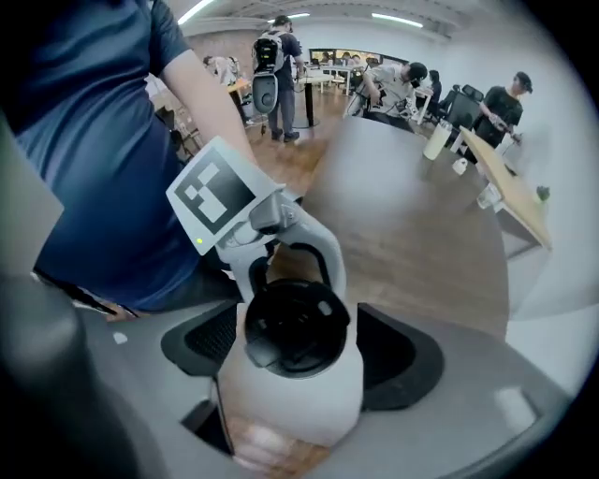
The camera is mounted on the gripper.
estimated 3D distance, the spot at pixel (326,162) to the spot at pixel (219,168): 40.4 centimetres
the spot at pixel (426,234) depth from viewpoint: 29.6 centimetres
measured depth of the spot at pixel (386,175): 38.7 centimetres
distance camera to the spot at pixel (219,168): 10.6 centimetres
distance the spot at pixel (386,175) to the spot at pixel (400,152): 18.3 centimetres
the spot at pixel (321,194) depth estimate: 37.9 centimetres
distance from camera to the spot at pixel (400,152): 43.1 centimetres
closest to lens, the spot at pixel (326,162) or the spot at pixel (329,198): The spot at pixel (329,198)
